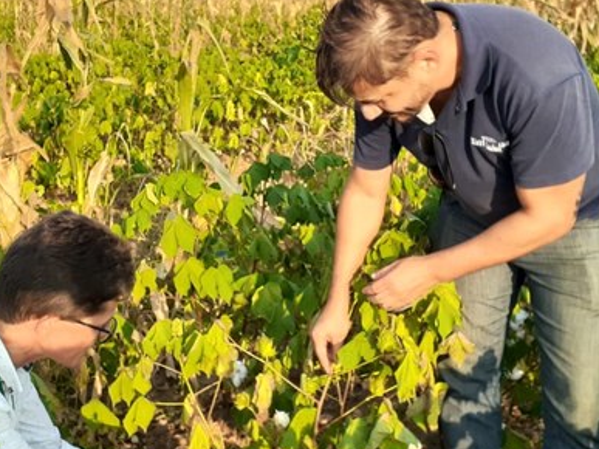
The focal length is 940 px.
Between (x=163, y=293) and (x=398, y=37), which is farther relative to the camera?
(x=163, y=293)

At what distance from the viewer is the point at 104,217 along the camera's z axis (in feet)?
13.1

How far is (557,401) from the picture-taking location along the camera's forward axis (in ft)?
8.36

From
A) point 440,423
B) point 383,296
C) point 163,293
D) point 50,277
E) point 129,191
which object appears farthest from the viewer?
point 129,191

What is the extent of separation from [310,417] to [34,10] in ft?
36.8

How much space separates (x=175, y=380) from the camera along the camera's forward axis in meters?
3.95

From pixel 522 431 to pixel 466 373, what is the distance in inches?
41.0

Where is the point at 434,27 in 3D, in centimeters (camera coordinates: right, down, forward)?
(30, -44, 211)

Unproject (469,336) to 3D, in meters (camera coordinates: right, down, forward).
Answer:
(0.47, 0.31, 2.61)

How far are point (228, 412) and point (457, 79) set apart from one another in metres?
1.89

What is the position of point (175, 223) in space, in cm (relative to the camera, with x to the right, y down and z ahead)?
(-36, 0, 278)

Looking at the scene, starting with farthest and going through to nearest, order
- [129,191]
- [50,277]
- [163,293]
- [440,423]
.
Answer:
[129,191] → [163,293] → [440,423] → [50,277]

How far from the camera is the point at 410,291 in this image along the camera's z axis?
92.4 inches

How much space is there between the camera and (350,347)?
94.1 inches

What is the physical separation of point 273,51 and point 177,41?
9.47 feet

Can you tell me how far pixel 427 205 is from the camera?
3.11m

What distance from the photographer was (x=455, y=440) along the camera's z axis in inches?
107

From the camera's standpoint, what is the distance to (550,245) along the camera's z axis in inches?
95.4

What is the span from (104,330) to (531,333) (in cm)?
179

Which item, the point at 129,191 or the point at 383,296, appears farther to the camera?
the point at 129,191

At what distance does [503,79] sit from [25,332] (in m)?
1.20

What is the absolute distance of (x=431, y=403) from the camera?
269cm
